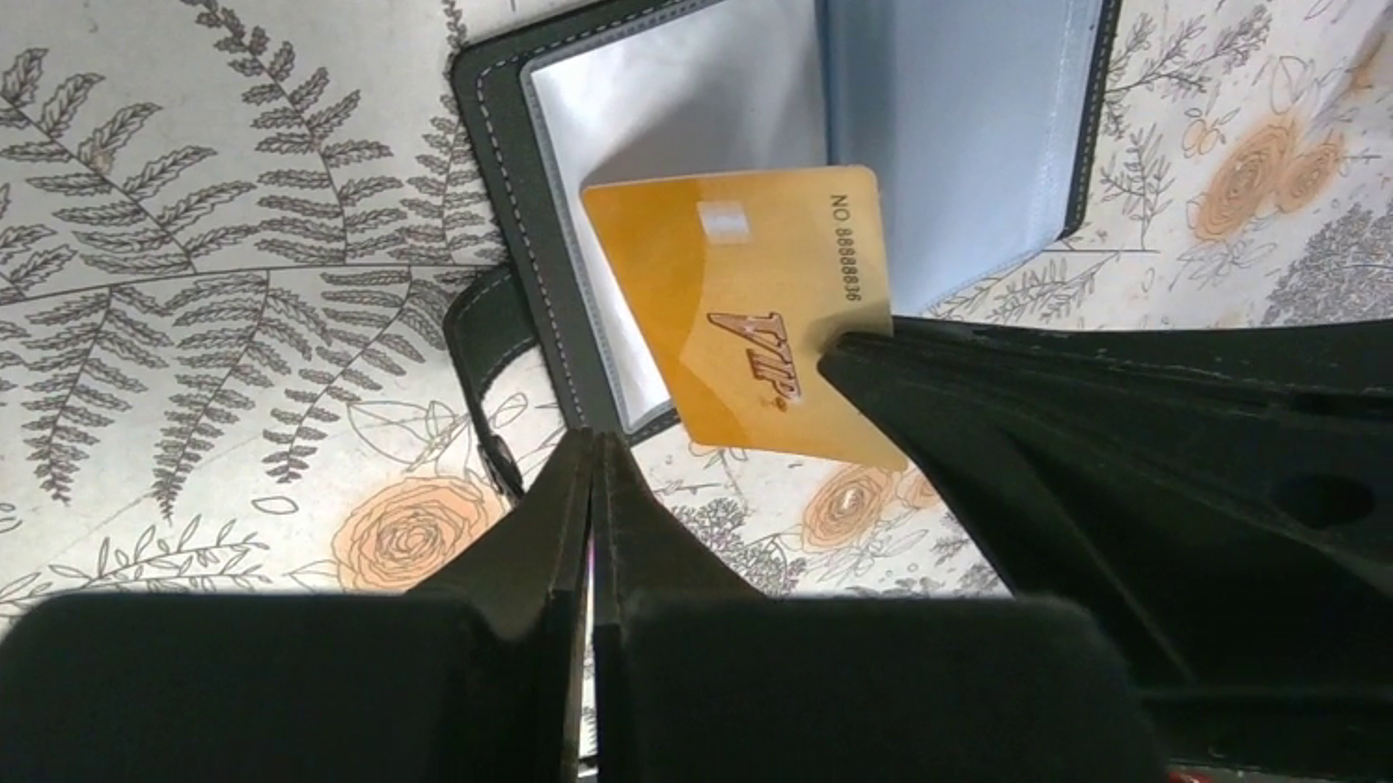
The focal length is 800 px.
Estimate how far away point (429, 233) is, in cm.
14.9
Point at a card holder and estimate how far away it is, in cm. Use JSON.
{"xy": [884, 41], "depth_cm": 15.9}
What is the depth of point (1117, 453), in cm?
11.9
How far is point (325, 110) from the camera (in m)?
0.130
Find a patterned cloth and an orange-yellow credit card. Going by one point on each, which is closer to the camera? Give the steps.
Patterned cloth: pixel (155, 233), depth ≈ 12.9 cm
Orange-yellow credit card: pixel (748, 260), depth ≈ 15.0 cm
Comparison: 12.9 < 15.0
Closer to the camera: patterned cloth
